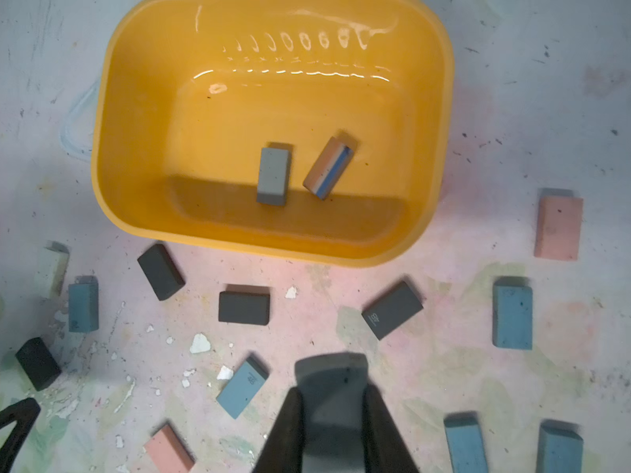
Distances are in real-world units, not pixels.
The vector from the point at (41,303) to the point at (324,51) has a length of 14.7 in.
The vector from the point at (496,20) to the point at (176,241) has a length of 11.8 in.
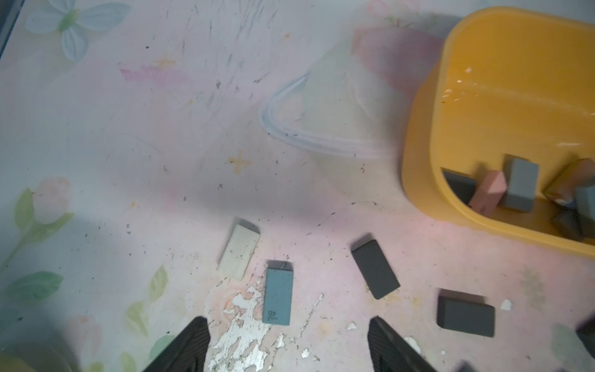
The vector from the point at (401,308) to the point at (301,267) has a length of 3.9 in.
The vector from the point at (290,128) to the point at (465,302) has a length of 8.8 in.
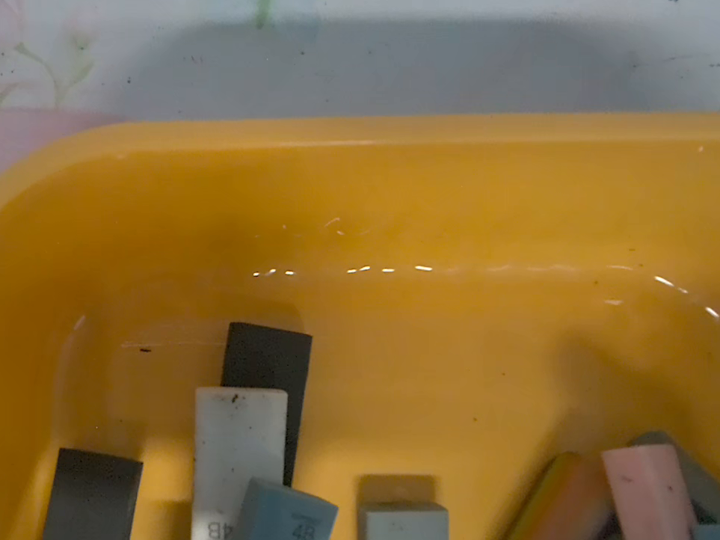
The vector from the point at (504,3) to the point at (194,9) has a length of 4.1 in.
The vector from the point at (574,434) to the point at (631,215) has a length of 2.5 in.
